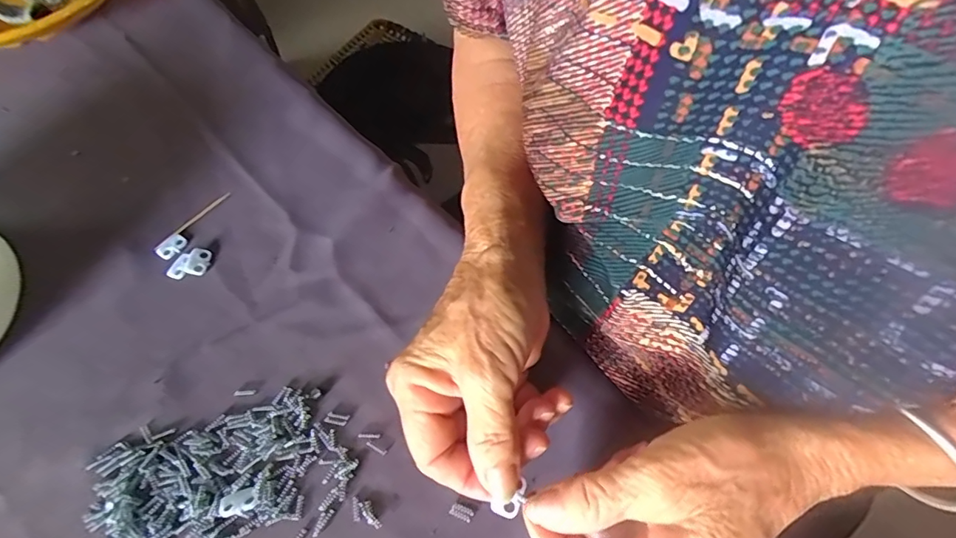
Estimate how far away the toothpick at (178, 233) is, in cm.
34.1
